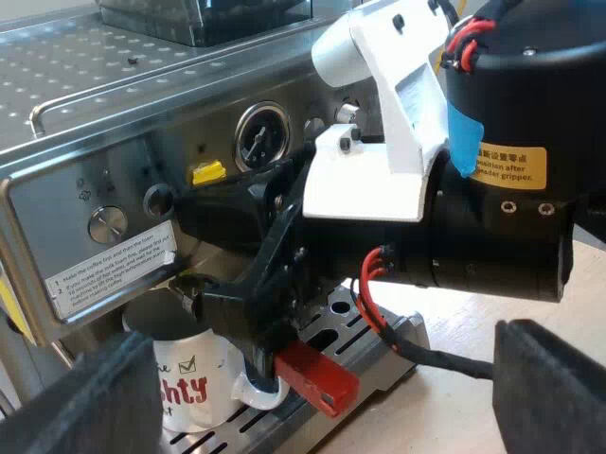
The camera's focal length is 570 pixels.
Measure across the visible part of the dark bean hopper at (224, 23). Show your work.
Actual span ≈ 14.3 cm
Endpoints: (104, 23), (293, 23)
Span in pixels = 293 - 104 = 189 px
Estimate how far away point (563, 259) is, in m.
0.22
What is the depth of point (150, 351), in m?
0.12
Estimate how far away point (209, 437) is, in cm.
44.2
